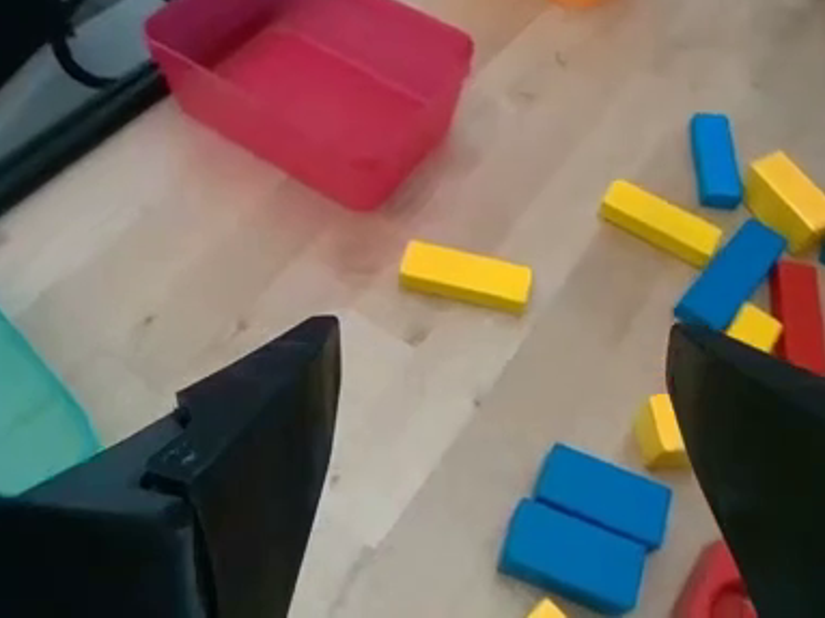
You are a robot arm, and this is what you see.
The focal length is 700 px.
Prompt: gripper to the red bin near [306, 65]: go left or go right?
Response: left

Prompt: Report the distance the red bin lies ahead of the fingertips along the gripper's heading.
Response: 43.0 cm

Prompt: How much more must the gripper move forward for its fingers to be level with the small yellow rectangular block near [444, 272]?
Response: 28.0 cm

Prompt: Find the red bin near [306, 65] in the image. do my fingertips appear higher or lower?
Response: lower

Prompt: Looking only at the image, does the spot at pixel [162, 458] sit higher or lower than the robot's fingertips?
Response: lower

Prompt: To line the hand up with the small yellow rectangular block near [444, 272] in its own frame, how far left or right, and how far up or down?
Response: 0.7 cm left; 10.3 cm down

